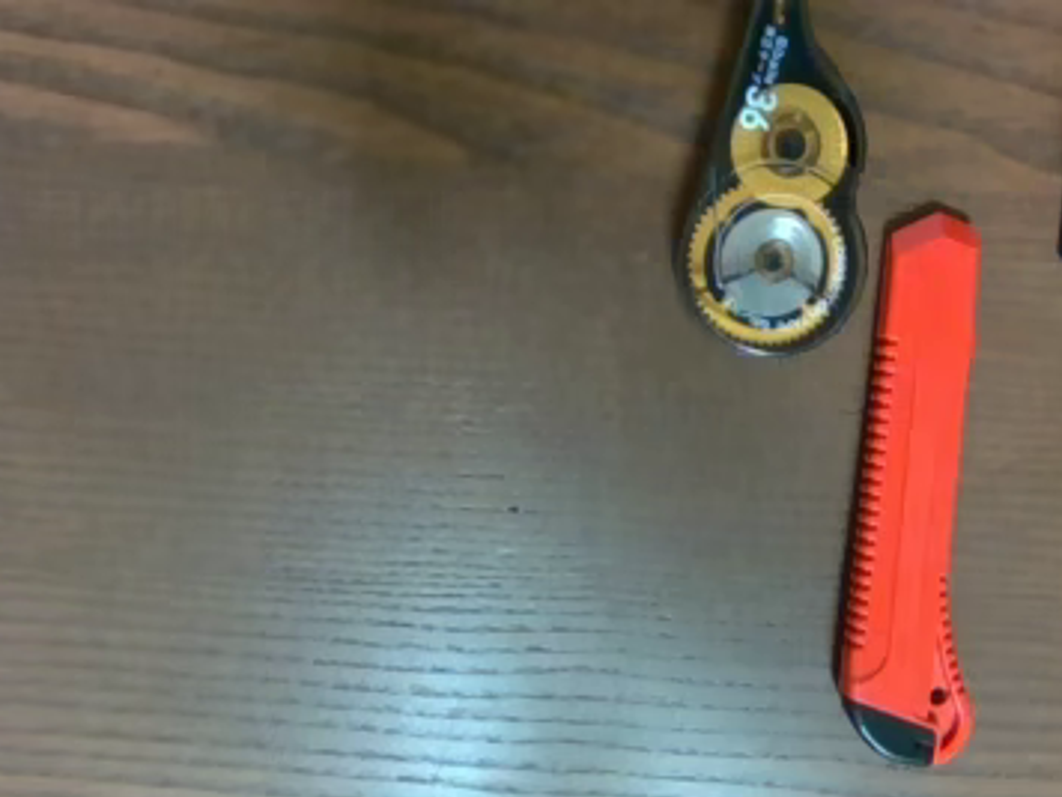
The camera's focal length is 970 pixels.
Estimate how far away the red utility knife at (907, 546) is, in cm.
26.0
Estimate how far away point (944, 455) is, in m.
0.26
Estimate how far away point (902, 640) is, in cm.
26.3
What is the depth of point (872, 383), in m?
0.26
